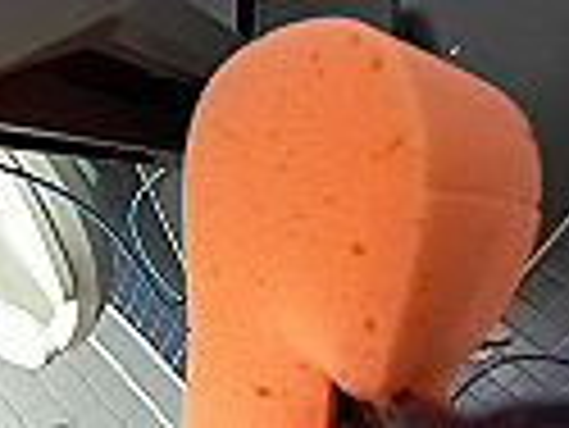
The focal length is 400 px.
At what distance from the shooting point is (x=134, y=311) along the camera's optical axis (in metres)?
1.333

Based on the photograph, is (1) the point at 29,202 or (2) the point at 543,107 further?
(1) the point at 29,202

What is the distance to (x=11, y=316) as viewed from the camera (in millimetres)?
695

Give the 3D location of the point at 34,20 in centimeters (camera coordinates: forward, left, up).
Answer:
(14.2, 8.8, 6.8)

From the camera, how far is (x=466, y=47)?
0.353m

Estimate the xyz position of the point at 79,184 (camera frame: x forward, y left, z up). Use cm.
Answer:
(60.4, 30.8, 4.4)

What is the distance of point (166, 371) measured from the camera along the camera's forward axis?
131.5cm

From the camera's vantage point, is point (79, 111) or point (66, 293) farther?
point (66, 293)

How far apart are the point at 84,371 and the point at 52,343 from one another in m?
0.670

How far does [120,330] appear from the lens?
136.0 cm

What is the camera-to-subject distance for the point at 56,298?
1.902 ft

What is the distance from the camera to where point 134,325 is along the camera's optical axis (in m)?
1.356

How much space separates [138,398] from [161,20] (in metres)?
1.286

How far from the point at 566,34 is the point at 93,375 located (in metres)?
1.369

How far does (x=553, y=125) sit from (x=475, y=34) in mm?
104

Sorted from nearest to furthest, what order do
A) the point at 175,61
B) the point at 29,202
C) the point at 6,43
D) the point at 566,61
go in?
the point at 6,43
the point at 175,61
the point at 566,61
the point at 29,202

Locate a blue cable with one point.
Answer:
(138, 248)

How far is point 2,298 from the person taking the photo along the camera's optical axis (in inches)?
28.11
